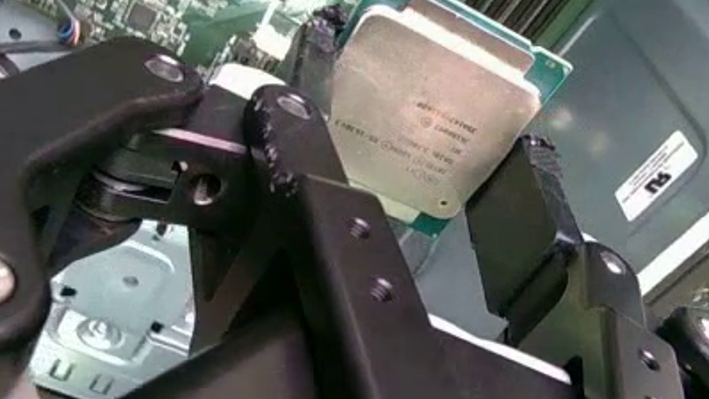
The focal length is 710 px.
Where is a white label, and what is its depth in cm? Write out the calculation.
Pixel: (656, 177)
Opposite edges: (622, 209), (688, 143)
Size in pixels = sqrt((688 - 622)^2 + (209 - 143)^2) = 93 px
Physical size ≈ 3.0 cm
Depth = focal length * physical size / size in pixels = 710 * 3.0 / 93 = 22.9 cm
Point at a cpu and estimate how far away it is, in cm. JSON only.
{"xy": [437, 98], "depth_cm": 14.4}
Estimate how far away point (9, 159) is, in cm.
7.5
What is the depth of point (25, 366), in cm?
6.4
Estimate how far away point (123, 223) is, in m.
0.103
